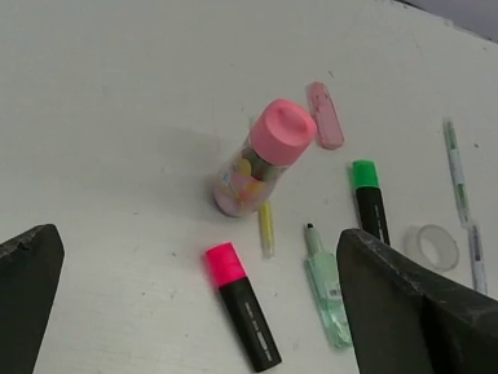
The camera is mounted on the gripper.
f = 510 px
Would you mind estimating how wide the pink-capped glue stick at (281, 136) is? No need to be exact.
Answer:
4 cm
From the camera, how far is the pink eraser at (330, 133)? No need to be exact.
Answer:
54 cm
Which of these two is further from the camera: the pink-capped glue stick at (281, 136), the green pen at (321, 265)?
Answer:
the green pen
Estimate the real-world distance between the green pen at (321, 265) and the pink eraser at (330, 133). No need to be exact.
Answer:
15 cm
